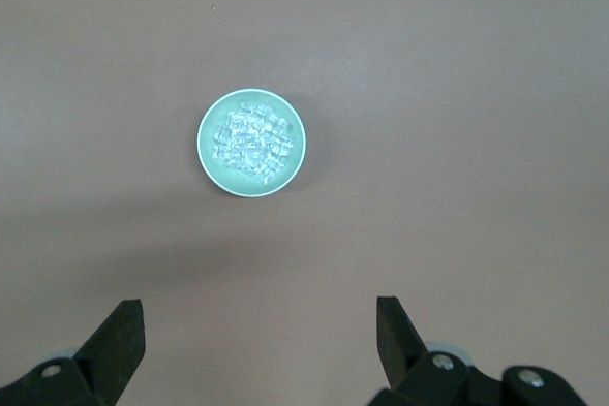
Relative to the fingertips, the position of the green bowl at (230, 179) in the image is higher.
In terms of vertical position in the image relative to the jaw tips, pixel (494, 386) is further down.
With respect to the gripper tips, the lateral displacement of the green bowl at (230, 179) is 6 cm left.
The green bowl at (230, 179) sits 52 cm from the camera.
